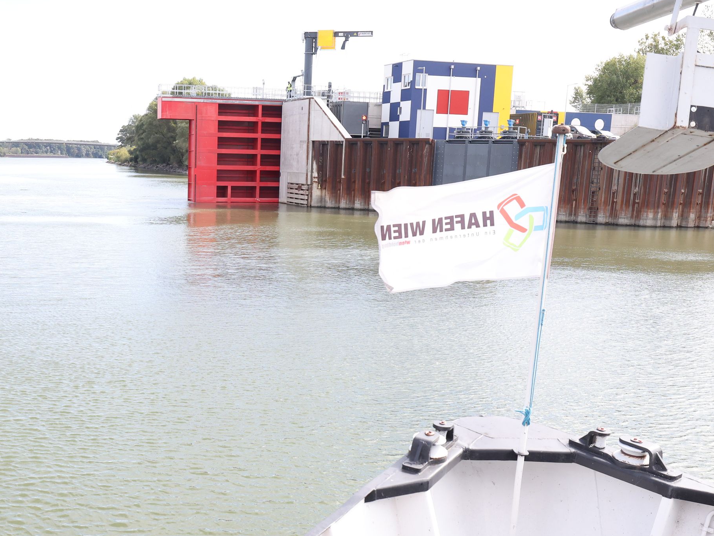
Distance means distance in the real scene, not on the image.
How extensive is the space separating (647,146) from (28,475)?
6.35 meters

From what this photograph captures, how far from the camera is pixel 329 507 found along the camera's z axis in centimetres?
791

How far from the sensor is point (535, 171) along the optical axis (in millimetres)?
5519

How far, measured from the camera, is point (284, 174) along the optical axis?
50.6 metres

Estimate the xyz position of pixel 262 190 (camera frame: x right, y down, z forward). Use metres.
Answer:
(-5.79, -4.62, 51.19)

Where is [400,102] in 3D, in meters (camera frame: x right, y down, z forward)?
(2.34, -9.95, 54.09)

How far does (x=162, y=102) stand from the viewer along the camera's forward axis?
4925cm

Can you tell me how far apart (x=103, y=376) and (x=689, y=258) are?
2330cm

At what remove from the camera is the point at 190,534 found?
23.4 feet

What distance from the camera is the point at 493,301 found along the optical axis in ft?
65.6

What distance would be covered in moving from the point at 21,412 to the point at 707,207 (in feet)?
126

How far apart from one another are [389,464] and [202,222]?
30.6m

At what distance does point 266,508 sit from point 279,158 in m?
44.7

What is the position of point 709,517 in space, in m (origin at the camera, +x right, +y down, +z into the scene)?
(1.91, 1.39, 4.97)

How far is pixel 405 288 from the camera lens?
5458mm

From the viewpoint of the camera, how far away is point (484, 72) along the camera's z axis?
56862mm

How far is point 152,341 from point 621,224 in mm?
31945

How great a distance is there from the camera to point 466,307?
19.1 meters

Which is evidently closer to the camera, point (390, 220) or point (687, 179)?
point (390, 220)
